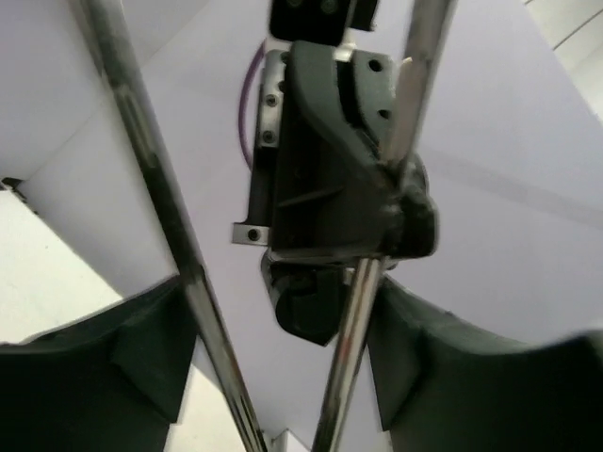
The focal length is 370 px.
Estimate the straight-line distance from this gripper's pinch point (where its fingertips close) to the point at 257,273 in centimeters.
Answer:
62.3

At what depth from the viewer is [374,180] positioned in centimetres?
9.9

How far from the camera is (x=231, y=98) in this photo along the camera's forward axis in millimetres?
714

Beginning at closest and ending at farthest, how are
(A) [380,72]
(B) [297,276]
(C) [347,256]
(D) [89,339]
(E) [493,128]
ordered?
(D) [89,339]
(C) [347,256]
(A) [380,72]
(B) [297,276]
(E) [493,128]

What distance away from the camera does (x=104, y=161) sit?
28.55 inches

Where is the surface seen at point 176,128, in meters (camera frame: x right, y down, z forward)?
(-0.230, -0.197, 0.720)

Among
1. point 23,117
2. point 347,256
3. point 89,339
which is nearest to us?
point 89,339

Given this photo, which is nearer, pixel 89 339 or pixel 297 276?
pixel 89 339

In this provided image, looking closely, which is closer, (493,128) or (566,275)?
(493,128)

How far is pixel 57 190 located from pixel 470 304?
0.850 m

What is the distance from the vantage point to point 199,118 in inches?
28.28

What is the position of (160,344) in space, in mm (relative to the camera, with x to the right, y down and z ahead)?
(-36, 31, 100)

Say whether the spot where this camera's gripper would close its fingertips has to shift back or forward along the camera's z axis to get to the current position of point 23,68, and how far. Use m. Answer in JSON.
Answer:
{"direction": "forward", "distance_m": 0.371}

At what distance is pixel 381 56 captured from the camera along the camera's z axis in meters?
0.176

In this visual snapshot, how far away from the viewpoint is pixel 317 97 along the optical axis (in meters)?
0.148

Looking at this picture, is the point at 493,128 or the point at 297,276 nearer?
the point at 297,276

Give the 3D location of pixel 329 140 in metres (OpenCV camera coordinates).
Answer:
(0.012, -0.030, 0.127)

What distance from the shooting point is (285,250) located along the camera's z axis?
144 millimetres

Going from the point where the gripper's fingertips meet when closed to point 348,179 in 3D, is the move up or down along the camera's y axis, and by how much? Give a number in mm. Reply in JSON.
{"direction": "up", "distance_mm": 32}

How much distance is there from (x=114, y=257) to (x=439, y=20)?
79.0 centimetres

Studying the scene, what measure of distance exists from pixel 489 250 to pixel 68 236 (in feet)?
2.698

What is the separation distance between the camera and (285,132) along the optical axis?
0.514 feet

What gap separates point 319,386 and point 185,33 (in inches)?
30.28

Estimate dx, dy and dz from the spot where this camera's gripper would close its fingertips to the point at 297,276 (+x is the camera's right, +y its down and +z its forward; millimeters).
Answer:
(7, 15, 104)

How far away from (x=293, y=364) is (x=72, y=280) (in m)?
0.462

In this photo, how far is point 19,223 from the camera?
62.7cm

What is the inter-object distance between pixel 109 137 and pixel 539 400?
2.641 feet
